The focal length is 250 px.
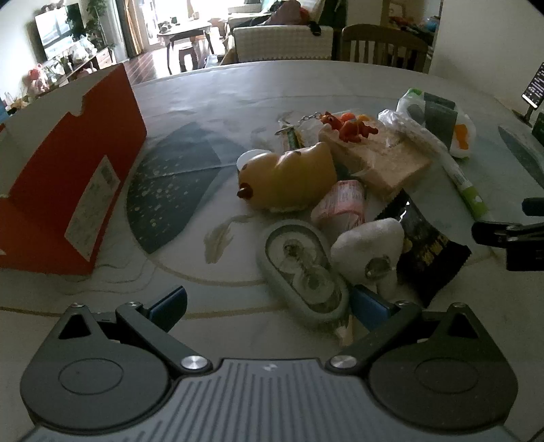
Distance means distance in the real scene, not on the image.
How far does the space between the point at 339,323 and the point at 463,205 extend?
0.192m

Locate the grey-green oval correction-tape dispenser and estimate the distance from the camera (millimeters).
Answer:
[303,269], 169 millimeters

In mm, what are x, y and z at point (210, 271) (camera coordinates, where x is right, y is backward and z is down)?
(-42, -181, 32)

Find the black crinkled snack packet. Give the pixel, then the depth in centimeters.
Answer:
(430, 255), 14.9 centimeters

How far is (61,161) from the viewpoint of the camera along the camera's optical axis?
0.141 metres

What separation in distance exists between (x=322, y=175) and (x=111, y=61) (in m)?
4.404

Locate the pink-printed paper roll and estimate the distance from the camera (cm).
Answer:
(340, 204), 16.4 cm

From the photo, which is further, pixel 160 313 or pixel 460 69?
pixel 460 69

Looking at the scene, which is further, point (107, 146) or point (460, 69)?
point (460, 69)

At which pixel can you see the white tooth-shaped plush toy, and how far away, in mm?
[369,252], 148 mm

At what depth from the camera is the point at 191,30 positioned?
7.303 feet

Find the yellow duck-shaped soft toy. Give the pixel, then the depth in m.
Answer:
(289, 179), 0.179 m

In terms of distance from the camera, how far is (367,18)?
135.5cm

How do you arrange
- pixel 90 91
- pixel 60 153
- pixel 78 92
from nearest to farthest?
pixel 60 153
pixel 90 91
pixel 78 92

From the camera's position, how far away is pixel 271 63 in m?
0.432

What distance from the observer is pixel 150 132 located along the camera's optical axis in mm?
299

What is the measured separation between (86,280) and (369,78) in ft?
1.708

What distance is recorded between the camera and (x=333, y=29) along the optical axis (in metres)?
1.415

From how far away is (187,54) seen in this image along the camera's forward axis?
8.430ft

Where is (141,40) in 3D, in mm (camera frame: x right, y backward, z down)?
(-2271, -3202, -3337)

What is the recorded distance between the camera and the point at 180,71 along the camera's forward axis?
2.459 metres

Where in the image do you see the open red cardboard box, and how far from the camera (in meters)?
(78, 170), 0.164 meters

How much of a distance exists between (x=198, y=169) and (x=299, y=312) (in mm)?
173
